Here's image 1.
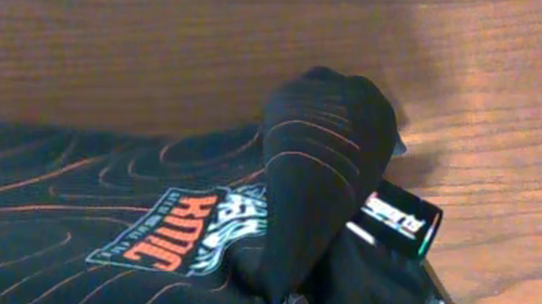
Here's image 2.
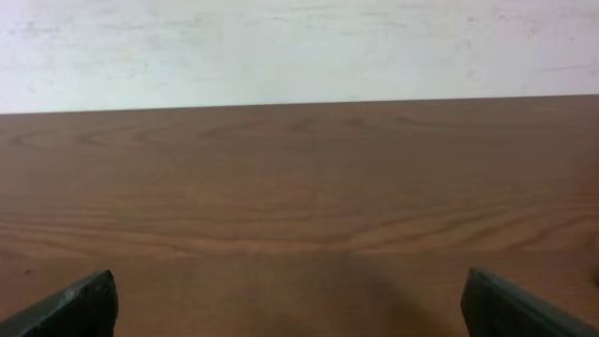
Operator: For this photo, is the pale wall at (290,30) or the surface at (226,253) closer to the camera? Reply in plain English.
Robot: Of the surface at (226,253) and the pale wall at (290,30), the one nearer the lens is the surface at (226,253).
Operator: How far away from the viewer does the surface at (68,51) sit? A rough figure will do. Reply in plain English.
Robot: The distance from the camera to the surface at (68,51) is 560 millimeters.
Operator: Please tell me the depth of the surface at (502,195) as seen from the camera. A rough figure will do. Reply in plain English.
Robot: The estimated depth of the surface at (502,195) from the camera is 392 millimeters.
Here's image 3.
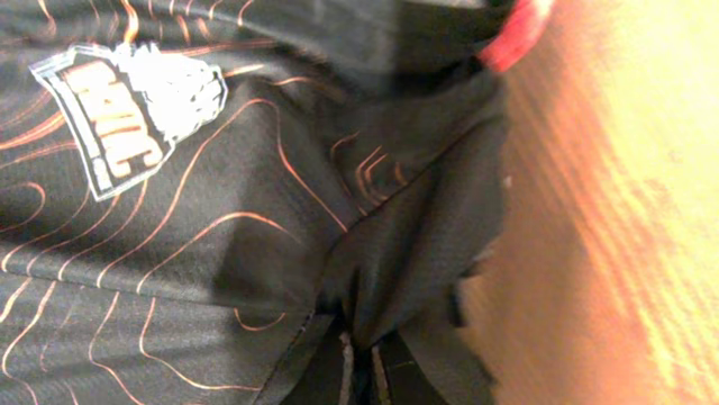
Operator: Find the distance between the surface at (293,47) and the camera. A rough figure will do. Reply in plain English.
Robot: The photo places the surface at (293,47) at a depth of 190 millimeters.
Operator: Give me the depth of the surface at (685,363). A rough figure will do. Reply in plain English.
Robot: The camera sees the surface at (685,363) at a depth of 241 millimeters.
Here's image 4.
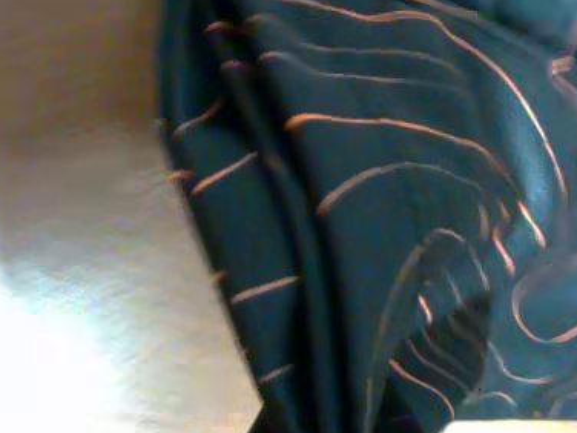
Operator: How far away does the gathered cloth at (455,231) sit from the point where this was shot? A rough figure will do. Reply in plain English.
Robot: Measured from the camera, the gathered cloth at (455,231) is 154 millimeters away.
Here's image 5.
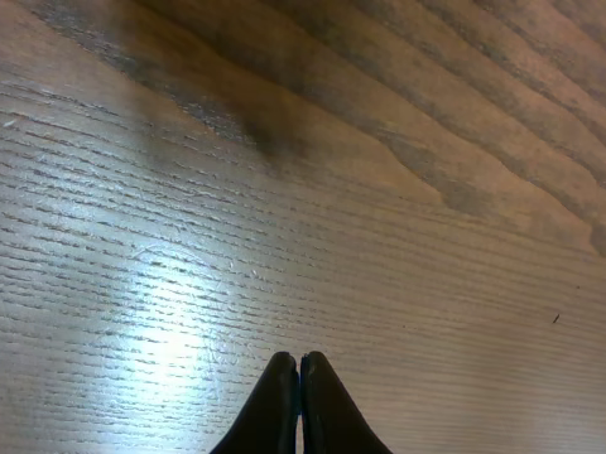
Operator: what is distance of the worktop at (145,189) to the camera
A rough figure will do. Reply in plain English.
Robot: The range from the camera to the worktop at (145,189) is 120 millimeters.
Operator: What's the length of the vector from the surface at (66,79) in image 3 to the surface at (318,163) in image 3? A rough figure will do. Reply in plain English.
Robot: The distance of the surface at (66,79) in image 3 from the surface at (318,163) in image 3 is about 120 millimeters.
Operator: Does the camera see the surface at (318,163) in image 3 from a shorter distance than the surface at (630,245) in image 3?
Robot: yes
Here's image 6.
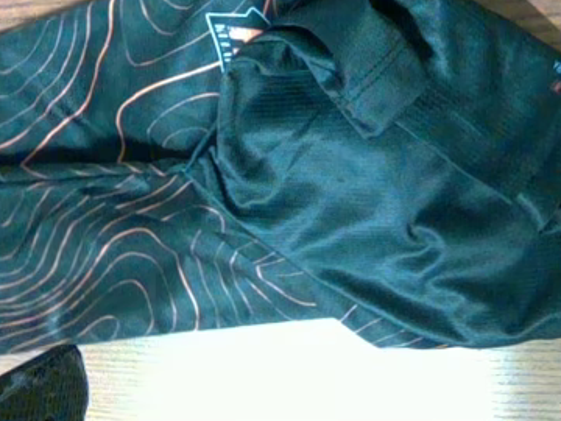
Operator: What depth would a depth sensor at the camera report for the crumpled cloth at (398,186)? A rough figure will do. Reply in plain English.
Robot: The estimated depth of the crumpled cloth at (398,186) from the camera is 208 millimeters.
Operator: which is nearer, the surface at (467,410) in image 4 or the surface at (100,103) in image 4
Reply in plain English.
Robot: For the surface at (467,410) in image 4 versus the surface at (100,103) in image 4, closer to the camera is the surface at (100,103) in image 4.
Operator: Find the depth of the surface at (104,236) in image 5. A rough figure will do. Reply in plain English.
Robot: The distance from the camera to the surface at (104,236) in image 5 comes out to 123 millimeters.
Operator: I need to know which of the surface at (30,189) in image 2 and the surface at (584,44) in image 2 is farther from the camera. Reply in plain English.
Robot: Of the surface at (30,189) in image 2 and the surface at (584,44) in image 2, the camera is farther from the surface at (584,44) in image 2.
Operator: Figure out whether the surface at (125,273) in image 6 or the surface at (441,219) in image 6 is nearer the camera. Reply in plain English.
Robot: Of the surface at (441,219) in image 6 and the surface at (125,273) in image 6, the camera is closer to the surface at (441,219) in image 6.
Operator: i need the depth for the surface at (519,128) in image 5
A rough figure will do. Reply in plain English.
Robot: Measured from the camera, the surface at (519,128) in image 5 is 144 millimeters away.
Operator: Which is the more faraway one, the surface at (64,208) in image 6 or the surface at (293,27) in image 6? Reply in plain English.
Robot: Between the surface at (64,208) in image 6 and the surface at (293,27) in image 6, the more distant from the lens is the surface at (64,208) in image 6.
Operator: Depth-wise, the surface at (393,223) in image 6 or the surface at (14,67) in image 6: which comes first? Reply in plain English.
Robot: Of the surface at (393,223) in image 6 and the surface at (14,67) in image 6, the shallower in depth is the surface at (393,223) in image 6.
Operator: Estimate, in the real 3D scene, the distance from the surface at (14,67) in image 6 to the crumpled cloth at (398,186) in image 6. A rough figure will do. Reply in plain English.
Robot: The distance from the surface at (14,67) in image 6 to the crumpled cloth at (398,186) in image 6 is 214 millimeters.
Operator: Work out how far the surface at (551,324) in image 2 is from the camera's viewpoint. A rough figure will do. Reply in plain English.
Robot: The surface at (551,324) in image 2 has a depth from the camera of 67 millimeters.
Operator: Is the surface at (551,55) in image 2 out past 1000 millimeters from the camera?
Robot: no
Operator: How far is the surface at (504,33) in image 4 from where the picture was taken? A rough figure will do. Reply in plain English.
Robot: The z-distance from the camera to the surface at (504,33) in image 4 is 145 millimeters.
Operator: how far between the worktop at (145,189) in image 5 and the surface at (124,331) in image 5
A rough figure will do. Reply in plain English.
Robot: The segment joining the worktop at (145,189) in image 5 and the surface at (124,331) in image 5 has a length of 52 millimeters.
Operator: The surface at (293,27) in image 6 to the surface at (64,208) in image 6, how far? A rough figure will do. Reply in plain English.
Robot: The distance separating the surface at (293,27) in image 6 and the surface at (64,208) in image 6 is roughly 179 millimeters.
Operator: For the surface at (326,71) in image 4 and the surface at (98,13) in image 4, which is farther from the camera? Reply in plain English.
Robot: Between the surface at (326,71) in image 4 and the surface at (98,13) in image 4, the one lying at greater depth is the surface at (326,71) in image 4.
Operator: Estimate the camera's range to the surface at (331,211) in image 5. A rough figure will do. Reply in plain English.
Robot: Measured from the camera, the surface at (331,211) in image 5 is 139 millimeters away.
